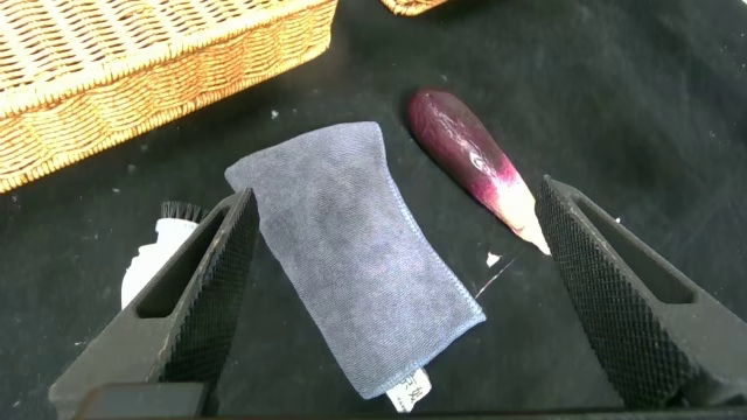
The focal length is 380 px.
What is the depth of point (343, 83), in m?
0.31
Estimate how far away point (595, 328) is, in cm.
9.1
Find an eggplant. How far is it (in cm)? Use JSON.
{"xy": [473, 163], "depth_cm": 28.8}
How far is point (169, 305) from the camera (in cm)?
7.8
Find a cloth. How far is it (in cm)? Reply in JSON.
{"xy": [350, 268], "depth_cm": 23.9}
